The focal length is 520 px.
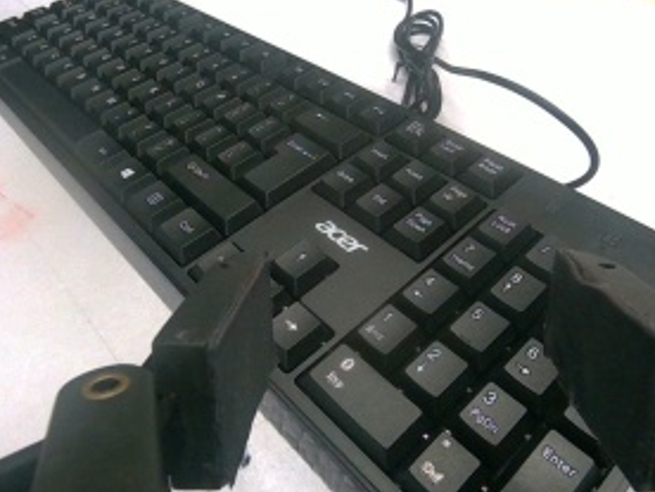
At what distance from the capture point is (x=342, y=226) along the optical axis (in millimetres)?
188

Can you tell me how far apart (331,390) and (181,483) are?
0.232 ft

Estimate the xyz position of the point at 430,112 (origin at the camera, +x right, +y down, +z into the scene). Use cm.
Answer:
(4.9, -6.3, 24.3)

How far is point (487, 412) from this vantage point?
13.1 centimetres

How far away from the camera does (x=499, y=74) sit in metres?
0.286

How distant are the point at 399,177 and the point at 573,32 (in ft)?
0.667

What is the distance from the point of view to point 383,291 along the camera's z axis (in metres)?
0.166

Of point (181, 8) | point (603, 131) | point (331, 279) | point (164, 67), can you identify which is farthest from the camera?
point (181, 8)

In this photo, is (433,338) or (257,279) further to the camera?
(433,338)

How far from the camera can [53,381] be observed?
0.176 meters

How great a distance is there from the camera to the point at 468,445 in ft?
0.425

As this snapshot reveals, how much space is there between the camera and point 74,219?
0.769ft

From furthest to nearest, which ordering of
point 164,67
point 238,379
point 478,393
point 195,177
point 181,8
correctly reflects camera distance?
point 181,8 > point 164,67 > point 195,177 > point 478,393 > point 238,379

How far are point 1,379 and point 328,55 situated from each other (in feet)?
0.791

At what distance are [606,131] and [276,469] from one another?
0.697 ft

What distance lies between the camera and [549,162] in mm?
228

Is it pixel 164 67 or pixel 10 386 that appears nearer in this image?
pixel 10 386

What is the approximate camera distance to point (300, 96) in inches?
9.80

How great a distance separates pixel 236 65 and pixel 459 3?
179mm

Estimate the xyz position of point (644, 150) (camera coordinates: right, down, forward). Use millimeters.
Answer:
(146, -44, 227)

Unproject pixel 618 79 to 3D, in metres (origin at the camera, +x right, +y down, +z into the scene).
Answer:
(0.159, -0.091, 0.272)

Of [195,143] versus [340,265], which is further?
[195,143]

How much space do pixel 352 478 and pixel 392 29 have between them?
0.290 m
